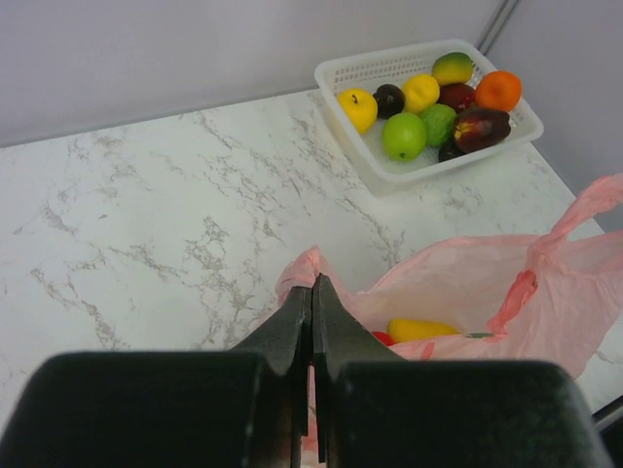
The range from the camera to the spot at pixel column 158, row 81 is 631 mm.
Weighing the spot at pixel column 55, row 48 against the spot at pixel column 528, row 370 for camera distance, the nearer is the spot at pixel column 528, row 370.
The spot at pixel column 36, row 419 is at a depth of 31 mm.
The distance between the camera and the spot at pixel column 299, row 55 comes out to 705 mm.
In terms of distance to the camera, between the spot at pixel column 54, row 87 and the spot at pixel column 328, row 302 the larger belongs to the spot at pixel column 54, row 87.
